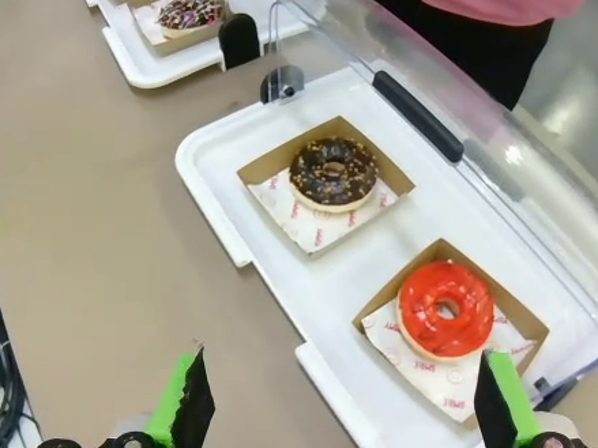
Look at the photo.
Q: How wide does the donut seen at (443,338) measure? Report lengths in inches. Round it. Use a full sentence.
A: To grasp the donut seen at (443,338), the gripper must open about 3 inches.
